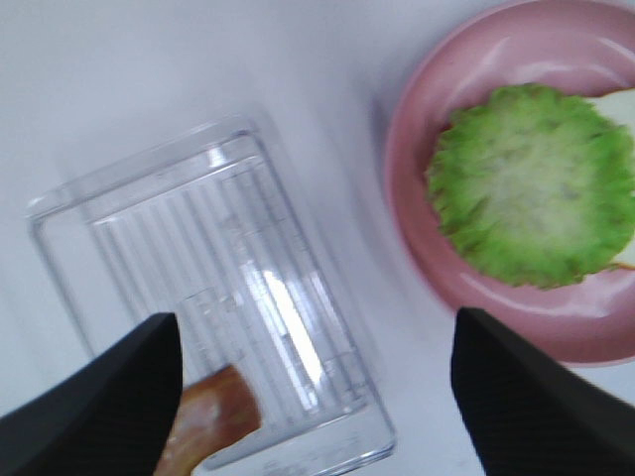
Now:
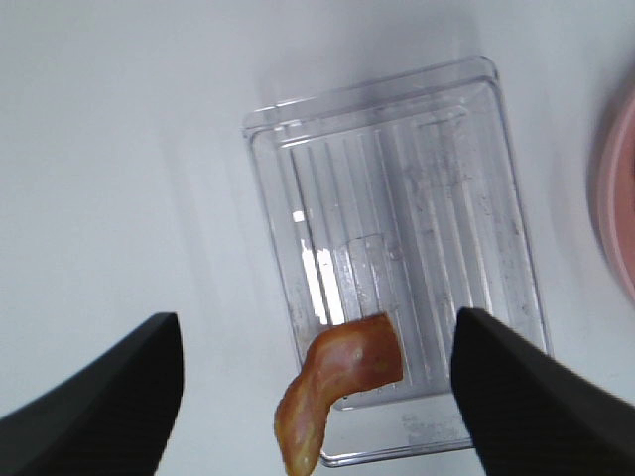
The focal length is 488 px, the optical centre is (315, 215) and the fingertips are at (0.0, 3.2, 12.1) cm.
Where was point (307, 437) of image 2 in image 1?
out of view
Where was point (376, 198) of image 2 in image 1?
[199, 255]
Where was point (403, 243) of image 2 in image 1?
[235, 293]
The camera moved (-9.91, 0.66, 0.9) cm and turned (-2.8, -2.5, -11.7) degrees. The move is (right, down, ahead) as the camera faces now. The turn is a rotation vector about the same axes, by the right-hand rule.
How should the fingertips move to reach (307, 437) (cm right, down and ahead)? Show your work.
In image 1: out of view, so can't triangulate
Estimated depth ≈ 24.5 cm
Right of the camera = (x − centre x) × depth ÷ focal length = (307 − 315) × 24.5 ÷ 488 = -0.4 cm
Down from the camera = (y − centre y) × depth ÷ focal length = (437 − 215) × 24.5 ÷ 488 = 11.1 cm
From the fingertips = (right, down, depth) − fingertips = (-0.4, 11.1, 24.5) − (0.0, 3.2, 12.1) = (-0.4, 7.9, 12.4) cm
If I closed now, would that point be between the fingertips? no
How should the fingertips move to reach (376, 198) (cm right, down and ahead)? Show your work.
In image 1: (199, 255)
Lens distortion: small
Corrected for the turn = (199, 255) rotated by (2.8, 2.5, 11.7) degrees = (218, 209)
Parallax in x = 218 − 376 = -158 px
Pixels from centre = 218 − 315 = -97 px
Depth = (focal length × move right − pixels from centre × move ahead) ÷ parallax = (488 × (-9.91) − (-97) × 0.9) ÷ (-158) = (-4836.08 − (-87.3)) ÷ (-158) = -4748.78 ÷ (-158) = 30.1 cm
Right of the camera = (x − centre x) × depth ÷ focal length = (376 − 315) × 30.1 ÷ 488 = 3.8 cm
Down from the camera = (y − centre y) × depth ÷ focal length = (198 − 215) × 30.1 ÷ 488 = -1.0 cm
From the fingertips = (right, down, depth) − fingertips = (3.8, -1.0, 30.1) − (0.0, 3.2, 12.1) = (3.8, -4.2, 18.0) cm
If I closed now, would that point be between the fingertips? no
